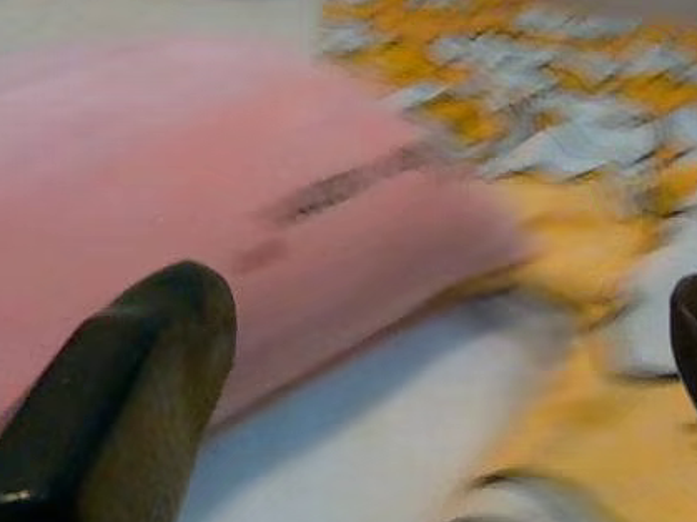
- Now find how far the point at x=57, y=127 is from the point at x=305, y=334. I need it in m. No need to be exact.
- 0.14 meters.
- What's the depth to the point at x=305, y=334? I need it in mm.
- 316 millimeters.
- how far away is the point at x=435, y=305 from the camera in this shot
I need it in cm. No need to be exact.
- 39 centimeters.
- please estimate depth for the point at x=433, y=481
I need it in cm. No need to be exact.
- 29 centimeters.
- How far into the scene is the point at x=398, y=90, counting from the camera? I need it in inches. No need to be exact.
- 31 inches.
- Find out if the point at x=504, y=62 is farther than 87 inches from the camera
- Nope.
